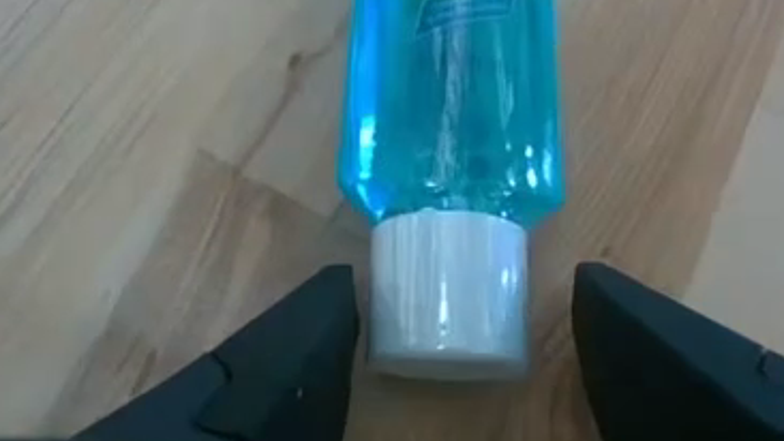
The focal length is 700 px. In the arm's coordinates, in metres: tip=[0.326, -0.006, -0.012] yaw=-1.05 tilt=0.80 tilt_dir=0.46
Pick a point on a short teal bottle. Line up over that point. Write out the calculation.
Short teal bottle: pixel (448, 165)
Where the gripper would land: (471, 283)
Offset right in the image: about -0.006 m
Offset up in the image: about 0.012 m
Image right, in the arm's axes = (cos(yaw), sin(yaw)) = (cos(-1.05), sin(-1.05)) = (0.498, -0.867)
Image up, in the arm's axes = (-sin(yaw), cos(yaw)) = (0.867, 0.498)
Move = offset right * image right + offset up * image up = -0.006 * (0.498, -0.867) + 0.012 * (0.867, 0.498) = (0.007, 0.011) m
Target = tip + move = (0.326, -0.006) + (0.007, 0.011) = (0.333, 0.005) m
Distance to move = sqrt(0.007^2 + 0.011^2) = 0.013 m
Already lined up (within 0.02 m)? 0.013 < 0.02, so yes
